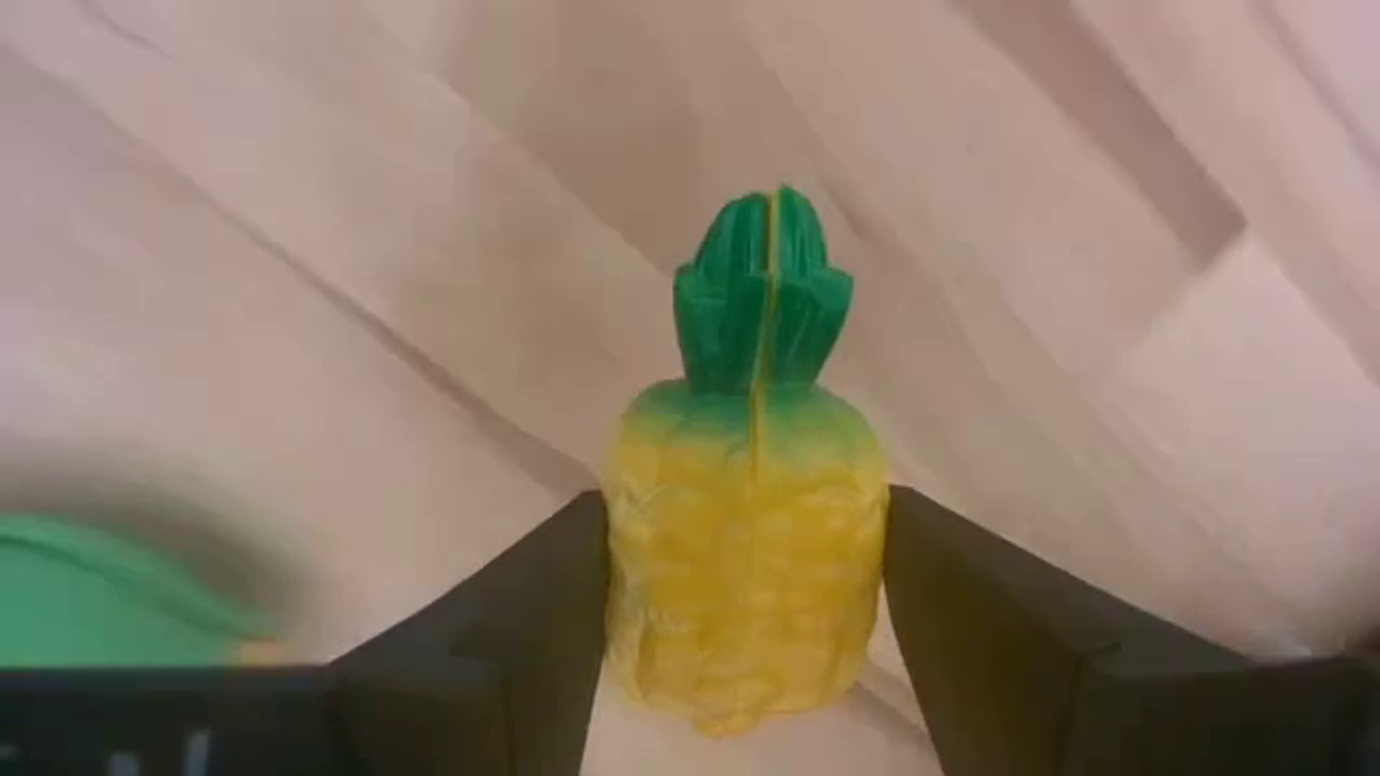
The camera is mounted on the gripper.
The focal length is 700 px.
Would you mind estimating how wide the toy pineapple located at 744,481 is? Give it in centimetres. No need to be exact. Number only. 4
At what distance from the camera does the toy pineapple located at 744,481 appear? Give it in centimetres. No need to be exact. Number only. 9
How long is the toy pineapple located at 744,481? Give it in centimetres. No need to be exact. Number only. 7
